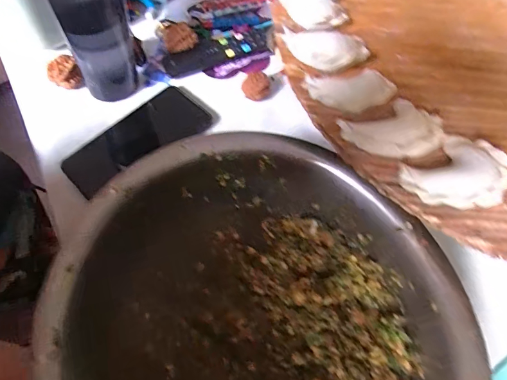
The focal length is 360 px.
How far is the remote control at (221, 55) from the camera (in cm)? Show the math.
Edges: (161, 66), (269, 30)
True span parallel to the image plane ≈ 14.8 cm
Apparent span = √((269 − 161)² + (66 − 30)²) = 114 px
Depth = focal length × true span / apparent span = 360 × 14.8 / 114 = 46.7 cm
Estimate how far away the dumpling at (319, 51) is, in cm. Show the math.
Edges: (288, 50), (369, 53)
True span parallel to the image plane ≈ 6.3 cm
Apparent span = √((369 − 288)² + (53 − 50)²) = 81 px
Depth = focal length × true span / apparent span = 360 × 6.3 / 81 = 28.0 cm
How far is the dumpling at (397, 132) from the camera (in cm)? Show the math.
Edges: (356, 146), (438, 117)
True span parallel to the image plane ≈ 5.7 cm
Apparent span = √((438 − 356)² + (146 − 117)²) = 87 px
Depth = focal length × true span / apparent span = 360 × 5.7 / 87 = 23.6 cm
